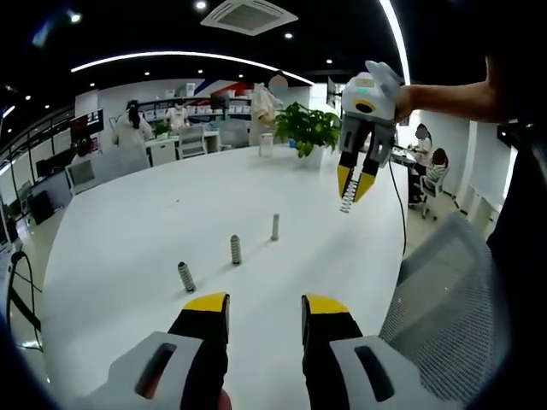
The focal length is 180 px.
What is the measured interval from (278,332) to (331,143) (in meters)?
0.85

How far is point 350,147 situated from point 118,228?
1.849ft

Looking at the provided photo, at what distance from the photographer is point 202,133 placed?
274.8 centimetres

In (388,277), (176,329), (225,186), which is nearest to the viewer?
(176,329)

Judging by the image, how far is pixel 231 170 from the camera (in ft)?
2.64

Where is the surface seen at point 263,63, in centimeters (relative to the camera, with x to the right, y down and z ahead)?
(-15.6, -415.4, 374.5)

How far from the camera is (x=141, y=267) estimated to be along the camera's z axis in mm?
268

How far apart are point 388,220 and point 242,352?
1.668 ft

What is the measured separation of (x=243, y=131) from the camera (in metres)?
3.02

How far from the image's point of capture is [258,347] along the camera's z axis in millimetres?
178

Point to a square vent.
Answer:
(249, 16)

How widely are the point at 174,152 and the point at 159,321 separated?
9.646 ft

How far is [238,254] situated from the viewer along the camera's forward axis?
29.5 centimetres

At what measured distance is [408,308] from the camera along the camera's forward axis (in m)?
0.22

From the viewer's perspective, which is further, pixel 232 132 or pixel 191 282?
pixel 232 132

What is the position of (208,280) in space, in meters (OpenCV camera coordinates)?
(-0.100, 0.110, 0.269)

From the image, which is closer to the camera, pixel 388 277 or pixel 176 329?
pixel 176 329

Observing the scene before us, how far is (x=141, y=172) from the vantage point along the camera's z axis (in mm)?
814
